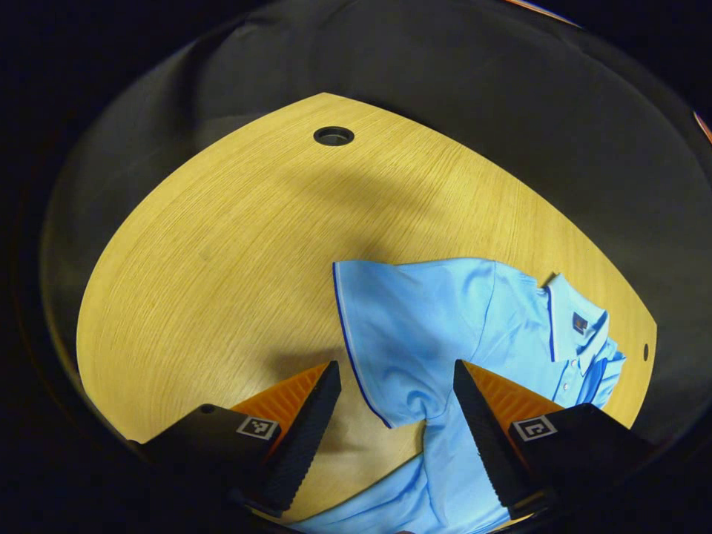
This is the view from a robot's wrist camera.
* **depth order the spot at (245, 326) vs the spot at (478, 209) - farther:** The spot at (478, 209).
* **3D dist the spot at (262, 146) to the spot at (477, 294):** 0.322 meters.
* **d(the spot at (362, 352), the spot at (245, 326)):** 0.094 meters.
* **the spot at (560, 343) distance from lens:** 0.182 meters.
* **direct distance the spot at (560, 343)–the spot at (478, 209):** 0.215 meters.
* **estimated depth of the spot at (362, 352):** 0.170 meters.
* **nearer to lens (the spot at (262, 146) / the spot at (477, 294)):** The spot at (477, 294).
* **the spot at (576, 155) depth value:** 0.189 meters.
